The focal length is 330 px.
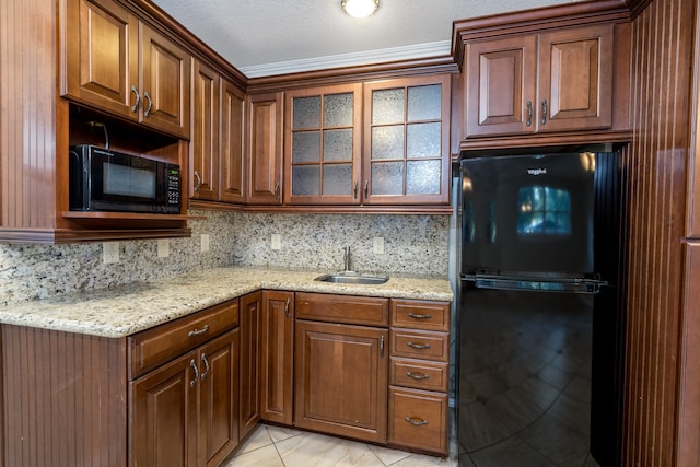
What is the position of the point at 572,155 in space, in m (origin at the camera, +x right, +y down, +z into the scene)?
(1.04, -0.36, 1.52)

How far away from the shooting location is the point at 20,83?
1268mm

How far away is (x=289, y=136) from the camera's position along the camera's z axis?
2.36 m

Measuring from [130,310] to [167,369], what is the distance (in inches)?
11.3

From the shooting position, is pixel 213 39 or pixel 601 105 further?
pixel 213 39

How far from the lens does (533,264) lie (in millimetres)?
1578

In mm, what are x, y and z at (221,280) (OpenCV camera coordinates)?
(-819, 300, 2080)

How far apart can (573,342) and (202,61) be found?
2516 millimetres

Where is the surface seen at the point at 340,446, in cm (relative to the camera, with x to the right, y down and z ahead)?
(-6, 128, 196)

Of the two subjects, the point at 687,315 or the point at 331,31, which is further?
the point at 331,31

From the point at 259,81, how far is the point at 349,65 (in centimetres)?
67

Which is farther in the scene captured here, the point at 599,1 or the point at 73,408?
the point at 599,1

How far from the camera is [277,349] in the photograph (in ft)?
6.68

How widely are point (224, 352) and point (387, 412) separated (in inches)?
38.5

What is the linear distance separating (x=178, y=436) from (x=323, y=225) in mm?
1640

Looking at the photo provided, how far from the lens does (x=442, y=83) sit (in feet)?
6.77

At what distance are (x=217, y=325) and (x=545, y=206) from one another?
1.71 meters

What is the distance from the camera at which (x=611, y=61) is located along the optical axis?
5.02ft

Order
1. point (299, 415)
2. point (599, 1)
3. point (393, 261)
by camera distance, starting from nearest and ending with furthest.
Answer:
point (599, 1)
point (299, 415)
point (393, 261)

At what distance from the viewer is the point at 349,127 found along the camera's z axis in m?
2.25

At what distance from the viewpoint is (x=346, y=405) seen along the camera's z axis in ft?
6.39

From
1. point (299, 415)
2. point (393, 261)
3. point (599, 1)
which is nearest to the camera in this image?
point (599, 1)

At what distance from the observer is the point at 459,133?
1.88m
